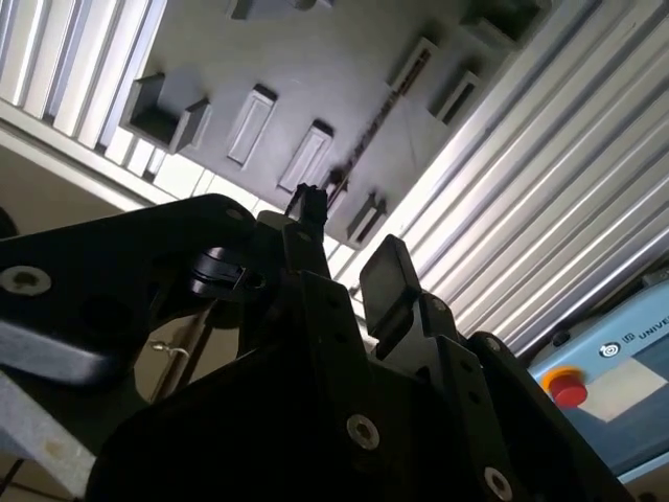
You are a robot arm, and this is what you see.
The estimated distance from the red button near (570, 390) to the ram near (376, 119) is 0.282 m.
The estimated distance from point (26, 431) to point (667, 205) is 0.416 m.
The estimated distance from point (650, 100) to the tray near (315, 63) is 0.238 m.
